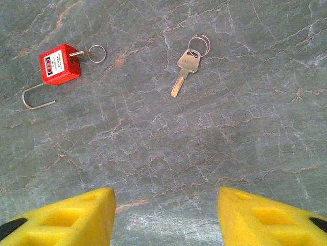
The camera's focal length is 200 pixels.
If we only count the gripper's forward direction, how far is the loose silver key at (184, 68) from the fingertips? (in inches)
5.8 in

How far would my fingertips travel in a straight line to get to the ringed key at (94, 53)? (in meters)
0.218 m

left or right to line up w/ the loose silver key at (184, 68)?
right

